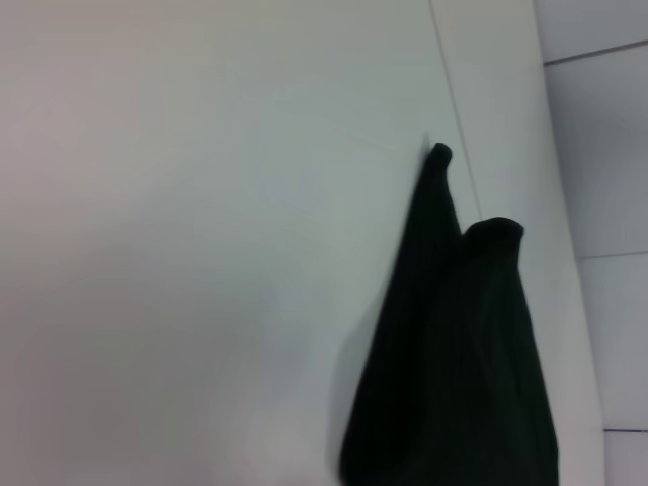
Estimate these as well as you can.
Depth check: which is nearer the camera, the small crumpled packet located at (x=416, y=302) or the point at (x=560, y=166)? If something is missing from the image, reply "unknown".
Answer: unknown
Which of these is closer to the viewer: the point at (x=553, y=139) or the pale tabletop located at (x=201, y=253)? If something is missing from the image, reply "unknown".
Answer: the pale tabletop located at (x=201, y=253)
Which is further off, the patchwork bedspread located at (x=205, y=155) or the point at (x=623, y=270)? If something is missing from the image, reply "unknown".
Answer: unknown
